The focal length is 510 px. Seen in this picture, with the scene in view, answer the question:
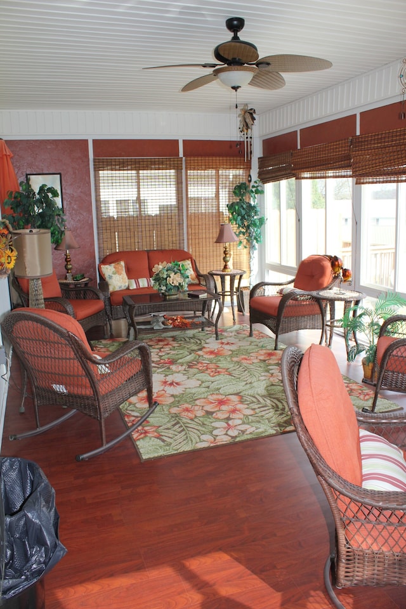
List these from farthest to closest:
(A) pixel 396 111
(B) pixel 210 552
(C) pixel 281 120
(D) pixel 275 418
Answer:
(C) pixel 281 120, (A) pixel 396 111, (D) pixel 275 418, (B) pixel 210 552

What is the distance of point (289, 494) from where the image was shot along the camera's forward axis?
277 cm

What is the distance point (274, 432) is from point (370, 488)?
5.42 feet

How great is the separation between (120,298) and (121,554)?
4.15 metres

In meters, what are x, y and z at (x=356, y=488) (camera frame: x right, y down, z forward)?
(0.53, 0.63, 1.73)

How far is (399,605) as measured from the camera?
2.03 m

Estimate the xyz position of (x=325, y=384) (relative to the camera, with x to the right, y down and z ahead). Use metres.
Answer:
(0.44, 0.29, 1.82)

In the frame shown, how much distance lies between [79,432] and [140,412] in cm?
49

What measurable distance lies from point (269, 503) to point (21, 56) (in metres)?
4.04

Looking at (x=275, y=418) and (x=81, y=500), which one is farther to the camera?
(x=275, y=418)

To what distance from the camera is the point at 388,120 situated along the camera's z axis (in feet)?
16.7

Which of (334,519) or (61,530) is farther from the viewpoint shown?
(61,530)

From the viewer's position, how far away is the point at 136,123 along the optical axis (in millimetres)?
7105

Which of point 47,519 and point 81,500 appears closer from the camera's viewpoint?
point 47,519

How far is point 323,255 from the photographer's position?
5.71 meters

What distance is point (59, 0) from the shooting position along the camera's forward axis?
3193mm

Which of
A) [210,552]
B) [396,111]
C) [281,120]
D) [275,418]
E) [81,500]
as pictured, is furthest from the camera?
[281,120]

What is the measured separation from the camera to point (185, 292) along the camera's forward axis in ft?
19.6

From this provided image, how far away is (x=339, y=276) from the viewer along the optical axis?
18.0 feet

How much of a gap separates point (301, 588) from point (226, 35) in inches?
148

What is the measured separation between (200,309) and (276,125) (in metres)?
3.12

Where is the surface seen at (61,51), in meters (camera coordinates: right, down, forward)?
(-1.17, -2.10, 4.20)

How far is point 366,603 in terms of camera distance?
2033mm
